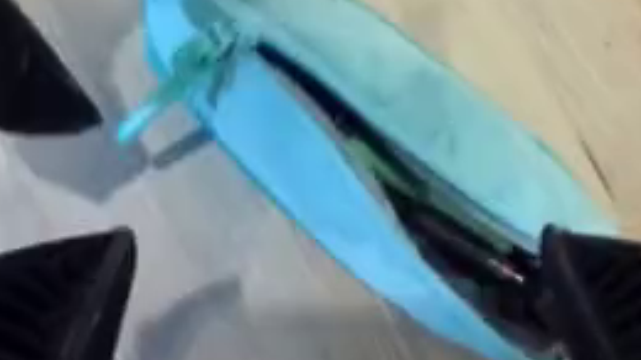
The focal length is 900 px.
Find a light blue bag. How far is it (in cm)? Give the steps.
Position in the image: (361, 131)
Opposite edges: (310, 232), (422, 49)
Apparent size = √((422 - 310)² + (232 - 49)²) = 215 px
Real size ≈ 8.2 cm
Depth = focal length · real size / apparent size = 900 · 8.2 / 215 = 34.3 cm
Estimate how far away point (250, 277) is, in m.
0.400
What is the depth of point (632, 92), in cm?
41.7
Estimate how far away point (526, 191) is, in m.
0.330
